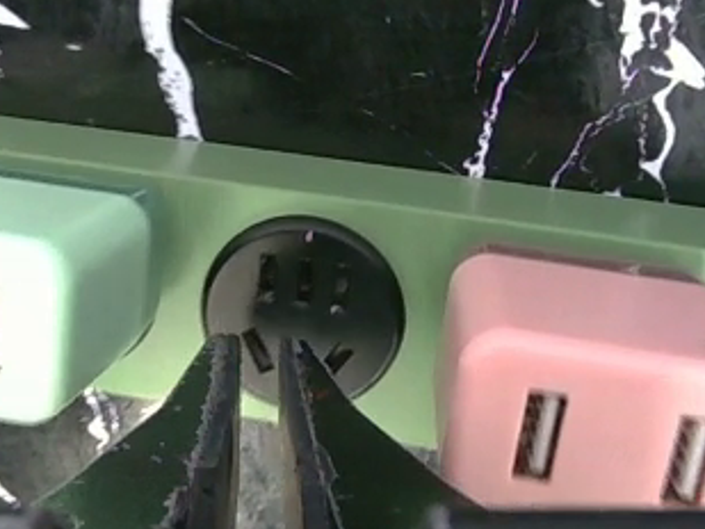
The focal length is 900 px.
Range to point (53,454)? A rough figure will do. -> 21 centimetres
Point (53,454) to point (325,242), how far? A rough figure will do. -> 10 centimetres
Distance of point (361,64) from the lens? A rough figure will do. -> 17 centimetres
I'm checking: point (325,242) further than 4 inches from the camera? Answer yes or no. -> yes
